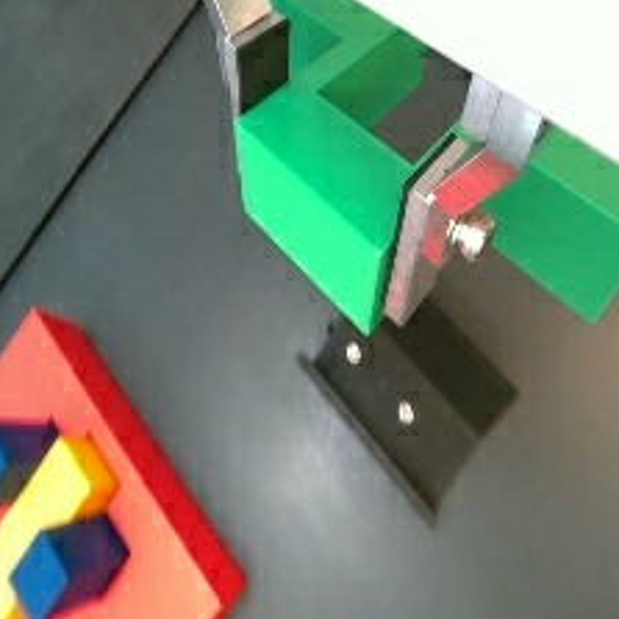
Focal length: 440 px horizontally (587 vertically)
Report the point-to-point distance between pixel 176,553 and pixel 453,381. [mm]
210 millimetres or so.
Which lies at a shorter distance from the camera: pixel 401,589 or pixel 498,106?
Should be pixel 498,106.
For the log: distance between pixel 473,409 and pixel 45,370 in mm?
The distance is about 322 millimetres.
